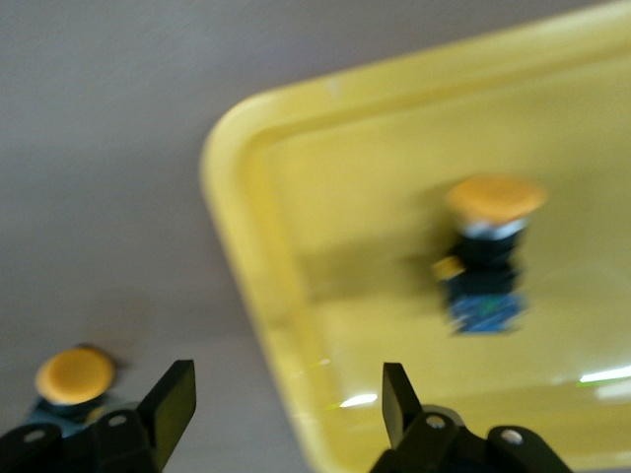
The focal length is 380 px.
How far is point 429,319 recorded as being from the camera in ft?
0.774

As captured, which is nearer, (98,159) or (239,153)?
(239,153)

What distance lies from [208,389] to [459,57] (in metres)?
0.258

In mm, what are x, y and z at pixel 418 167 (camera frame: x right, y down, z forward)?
(52, -37, 197)

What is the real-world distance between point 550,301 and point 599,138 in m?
0.096

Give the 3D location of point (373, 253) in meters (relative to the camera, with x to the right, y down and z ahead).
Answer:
(0.032, 0.009, 0.219)

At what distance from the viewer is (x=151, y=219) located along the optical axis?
0.219m

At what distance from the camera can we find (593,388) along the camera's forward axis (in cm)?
25.2

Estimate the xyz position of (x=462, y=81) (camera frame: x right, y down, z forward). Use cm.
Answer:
(6.0, -6.5, 15.6)

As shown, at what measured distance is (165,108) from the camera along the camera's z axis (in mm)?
192

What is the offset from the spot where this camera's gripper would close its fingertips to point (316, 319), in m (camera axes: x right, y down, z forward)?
(0.010, -0.008, 0.076)

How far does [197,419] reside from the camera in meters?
0.288

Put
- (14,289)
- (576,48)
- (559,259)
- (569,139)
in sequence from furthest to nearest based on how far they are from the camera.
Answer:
(14,289) → (559,259) → (569,139) → (576,48)

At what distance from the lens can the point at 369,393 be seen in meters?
0.265

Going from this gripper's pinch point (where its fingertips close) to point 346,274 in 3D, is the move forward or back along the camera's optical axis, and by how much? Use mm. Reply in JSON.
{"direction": "forward", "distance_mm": 61}

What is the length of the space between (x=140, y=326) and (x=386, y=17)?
233 mm

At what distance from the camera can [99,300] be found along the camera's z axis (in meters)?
0.246

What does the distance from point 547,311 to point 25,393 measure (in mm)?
374

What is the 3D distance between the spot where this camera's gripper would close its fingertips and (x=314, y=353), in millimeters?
83

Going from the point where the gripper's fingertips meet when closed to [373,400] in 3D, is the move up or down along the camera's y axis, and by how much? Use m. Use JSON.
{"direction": "down", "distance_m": 0.055}

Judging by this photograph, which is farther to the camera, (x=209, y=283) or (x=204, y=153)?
(x=209, y=283)

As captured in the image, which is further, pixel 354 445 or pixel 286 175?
pixel 354 445

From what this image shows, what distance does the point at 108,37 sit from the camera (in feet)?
0.589

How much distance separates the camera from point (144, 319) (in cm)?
25.0

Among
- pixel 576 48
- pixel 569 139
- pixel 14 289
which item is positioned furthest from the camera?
pixel 14 289

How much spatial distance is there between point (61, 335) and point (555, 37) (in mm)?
327
